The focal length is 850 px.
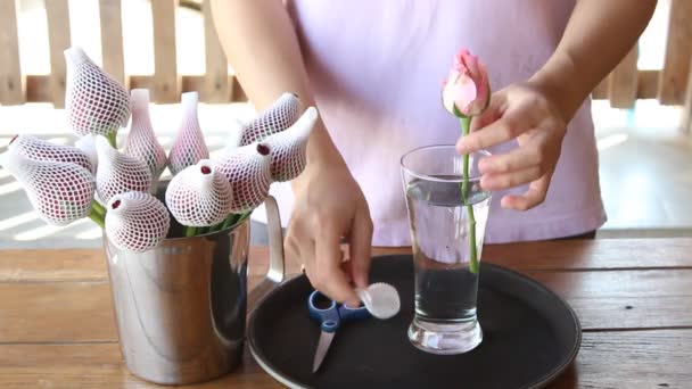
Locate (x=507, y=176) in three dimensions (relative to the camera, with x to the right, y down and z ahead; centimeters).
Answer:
(13, -1, 69)

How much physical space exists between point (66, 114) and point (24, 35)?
3383 mm

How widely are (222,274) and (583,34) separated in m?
0.49

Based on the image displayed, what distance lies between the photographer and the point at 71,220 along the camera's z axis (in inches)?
23.6

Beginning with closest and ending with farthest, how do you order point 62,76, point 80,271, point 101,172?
1. point 101,172
2. point 80,271
3. point 62,76

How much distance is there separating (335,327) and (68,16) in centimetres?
260

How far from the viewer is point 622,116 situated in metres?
3.49

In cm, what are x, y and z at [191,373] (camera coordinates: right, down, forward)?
(-13, 15, 69)

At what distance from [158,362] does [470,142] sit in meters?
0.30

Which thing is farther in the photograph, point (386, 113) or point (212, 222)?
point (386, 113)

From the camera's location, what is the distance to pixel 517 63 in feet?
3.34

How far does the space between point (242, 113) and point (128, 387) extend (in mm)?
2829

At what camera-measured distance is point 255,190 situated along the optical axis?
0.62 m

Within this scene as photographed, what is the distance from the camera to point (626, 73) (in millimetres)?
3199

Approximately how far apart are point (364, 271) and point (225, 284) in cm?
12

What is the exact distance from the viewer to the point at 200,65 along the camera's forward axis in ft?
11.8

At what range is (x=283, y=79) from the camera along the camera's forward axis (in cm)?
88

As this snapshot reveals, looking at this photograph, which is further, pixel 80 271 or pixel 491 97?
pixel 80 271

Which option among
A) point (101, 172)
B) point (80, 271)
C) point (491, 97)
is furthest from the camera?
point (80, 271)

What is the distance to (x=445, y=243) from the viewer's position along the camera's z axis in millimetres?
694

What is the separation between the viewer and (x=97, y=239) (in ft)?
7.92

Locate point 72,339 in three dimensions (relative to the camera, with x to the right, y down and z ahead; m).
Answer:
(-0.25, 0.13, 0.77)

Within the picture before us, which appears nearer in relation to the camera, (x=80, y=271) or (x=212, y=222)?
(x=212, y=222)
